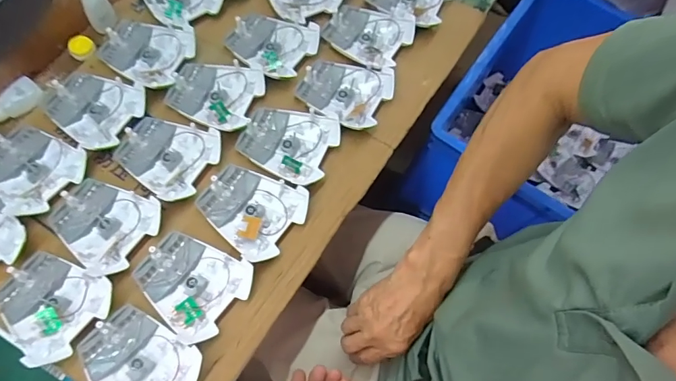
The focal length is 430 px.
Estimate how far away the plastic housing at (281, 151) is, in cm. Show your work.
Opposite edges: (240, 133), (324, 175)
Real size: about 11.1 cm
Size in pixels = sqrt((324 - 240)^2 + (175 - 133)^2) = 94 px
Depth = focal length * real size / size in pixels = 430 * 11.1 / 94 = 50.8 cm
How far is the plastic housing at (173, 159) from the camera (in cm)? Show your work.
Opposite edges: (112, 157), (220, 157)
Real size: about 12.5 cm
Size in pixels = 220 - 112 = 108 px
Depth = focal length * real size / size in pixels = 430 * 12.5 / 108 = 49.8 cm
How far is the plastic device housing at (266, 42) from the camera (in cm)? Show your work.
Opposite edges: (225, 39), (317, 53)
Real size: about 12.0 cm
Size in pixels = sqrt((317 - 225)^2 + (53 - 39)^2) = 93 px
Depth = focal length * real size / size in pixels = 430 * 12.0 / 93 = 55.5 cm
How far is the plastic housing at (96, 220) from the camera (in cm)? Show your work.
Opposite edges: (152, 196), (87, 269)
Real size: about 10.7 cm
Size in pixels = sqrt((152 - 87)^2 + (269 - 196)^2) = 98 px
Depth = focal length * real size / size in pixels = 430 * 10.7 / 98 = 46.9 cm
